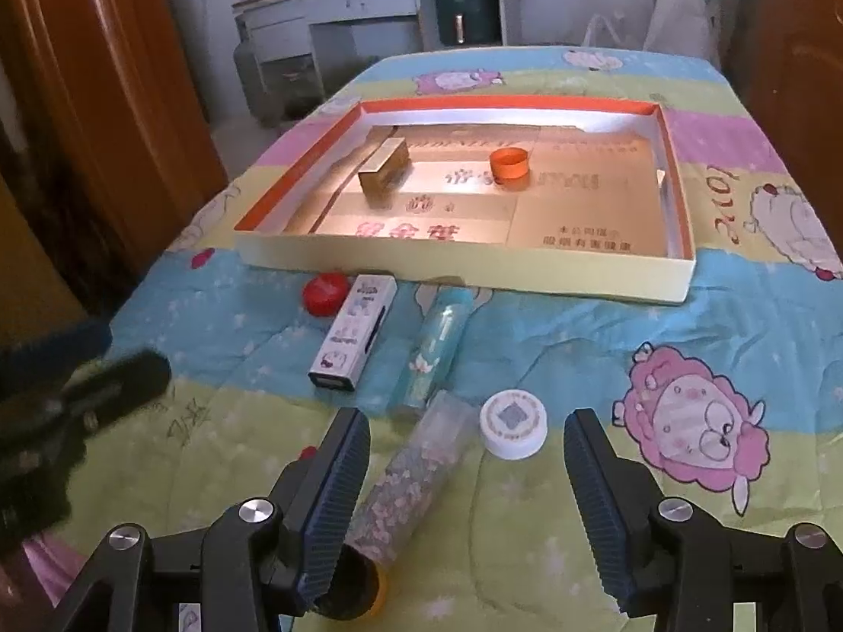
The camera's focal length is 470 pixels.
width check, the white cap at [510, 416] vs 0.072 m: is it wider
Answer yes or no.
No
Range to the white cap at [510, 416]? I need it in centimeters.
20.0 cm
